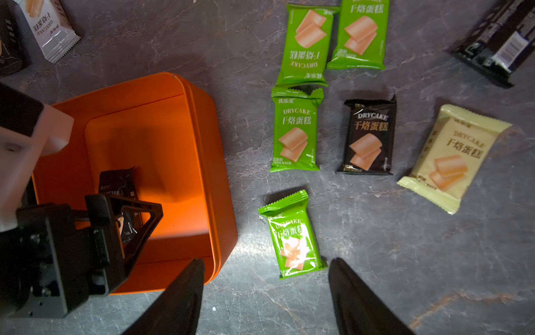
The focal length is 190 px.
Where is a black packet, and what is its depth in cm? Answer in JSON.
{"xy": [368, 136], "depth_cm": 18.1}
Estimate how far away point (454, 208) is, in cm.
17.8
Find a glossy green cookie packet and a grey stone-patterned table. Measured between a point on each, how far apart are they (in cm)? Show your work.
Glossy green cookie packet: at (291, 235), depth ≈ 19.9 cm
Grey stone-patterned table: at (433, 261), depth ≈ 19.3 cm
Offset in the image plane ≈ 14.8 cm
Depth offset = 19.9 - 19.3 = 0.6 cm
Straight-line distance = √(offset in the image plane² + depth offset²) = √(14.8² + 0.6²) = 14.8 cm
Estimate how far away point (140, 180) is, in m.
0.237
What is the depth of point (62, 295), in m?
0.114
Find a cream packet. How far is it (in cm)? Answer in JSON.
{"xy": [454, 157], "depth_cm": 17.2}
